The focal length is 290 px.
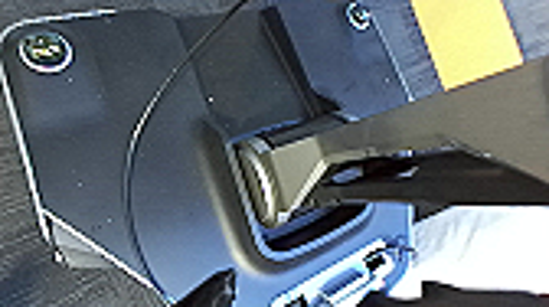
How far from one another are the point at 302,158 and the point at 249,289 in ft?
0.678

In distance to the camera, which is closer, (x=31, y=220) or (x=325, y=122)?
(x=325, y=122)

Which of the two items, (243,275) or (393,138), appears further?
(243,275)

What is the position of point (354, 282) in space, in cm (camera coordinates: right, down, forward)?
(12.5, 18.1, 43.6)

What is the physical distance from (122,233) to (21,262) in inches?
14.32

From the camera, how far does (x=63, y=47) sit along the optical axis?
37.2 centimetres

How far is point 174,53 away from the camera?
1.433ft

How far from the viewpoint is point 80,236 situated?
1.108 ft

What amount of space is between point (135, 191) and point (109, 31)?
9.05 inches

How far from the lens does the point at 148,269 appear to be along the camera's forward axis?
35.5 cm

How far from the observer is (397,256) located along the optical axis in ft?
1.640

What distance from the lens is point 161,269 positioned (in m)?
0.360

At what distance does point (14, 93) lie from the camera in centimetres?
34.6

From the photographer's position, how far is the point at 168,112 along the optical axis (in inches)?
16.20

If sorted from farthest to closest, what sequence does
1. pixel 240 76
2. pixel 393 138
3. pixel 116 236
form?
pixel 240 76 → pixel 116 236 → pixel 393 138

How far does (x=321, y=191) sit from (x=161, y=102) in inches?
10.18

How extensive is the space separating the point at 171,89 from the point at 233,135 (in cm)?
11.3

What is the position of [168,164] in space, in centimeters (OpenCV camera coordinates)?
(-13.8, 0.4, 39.3)

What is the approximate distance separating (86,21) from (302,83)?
0.340 metres

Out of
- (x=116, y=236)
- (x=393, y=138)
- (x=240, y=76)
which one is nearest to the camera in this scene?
(x=393, y=138)

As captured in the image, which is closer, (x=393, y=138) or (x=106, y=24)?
(x=393, y=138)

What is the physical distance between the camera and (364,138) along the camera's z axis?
0.223m

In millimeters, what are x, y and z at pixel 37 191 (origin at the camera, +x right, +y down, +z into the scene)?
(-267, 34, 333)
